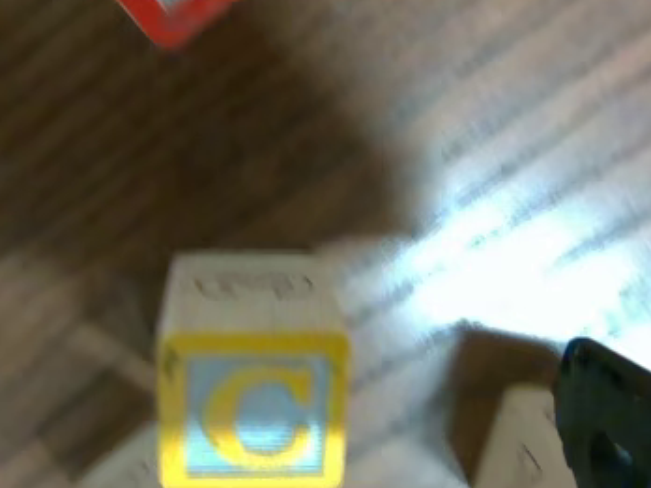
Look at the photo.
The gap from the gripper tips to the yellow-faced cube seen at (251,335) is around 0.8 cm.
